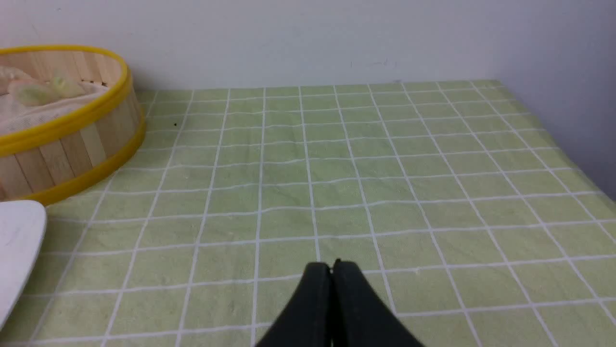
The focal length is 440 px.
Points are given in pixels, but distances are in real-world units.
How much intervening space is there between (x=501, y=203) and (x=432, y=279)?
0.118m

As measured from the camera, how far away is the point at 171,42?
0.555m

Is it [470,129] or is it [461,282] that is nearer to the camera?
[461,282]

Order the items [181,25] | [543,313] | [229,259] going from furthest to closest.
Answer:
1. [181,25]
2. [229,259]
3. [543,313]

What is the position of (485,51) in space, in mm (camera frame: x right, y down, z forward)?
(222, -171, 578)

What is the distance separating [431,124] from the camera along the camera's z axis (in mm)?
507

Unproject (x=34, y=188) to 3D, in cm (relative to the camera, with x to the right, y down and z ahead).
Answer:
(-24.2, 0.6, 37.6)

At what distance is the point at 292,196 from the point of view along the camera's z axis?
1.302 feet

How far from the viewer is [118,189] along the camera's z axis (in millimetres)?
409

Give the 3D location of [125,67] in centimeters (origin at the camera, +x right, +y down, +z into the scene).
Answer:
(-20.3, -12.0, 46.4)

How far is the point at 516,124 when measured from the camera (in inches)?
19.87

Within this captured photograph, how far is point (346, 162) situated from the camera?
442 mm

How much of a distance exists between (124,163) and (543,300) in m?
0.391

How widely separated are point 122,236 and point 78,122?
0.110m

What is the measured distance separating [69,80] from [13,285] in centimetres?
31.9

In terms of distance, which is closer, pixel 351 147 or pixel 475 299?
pixel 475 299

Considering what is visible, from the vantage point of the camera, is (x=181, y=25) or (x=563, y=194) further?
(x=181, y=25)

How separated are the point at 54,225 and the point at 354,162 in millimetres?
275

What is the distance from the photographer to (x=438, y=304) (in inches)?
11.73

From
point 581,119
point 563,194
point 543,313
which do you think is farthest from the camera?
point 581,119

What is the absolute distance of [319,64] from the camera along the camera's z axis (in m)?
0.581

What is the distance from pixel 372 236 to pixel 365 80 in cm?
30.6

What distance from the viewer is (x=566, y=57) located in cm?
58.3
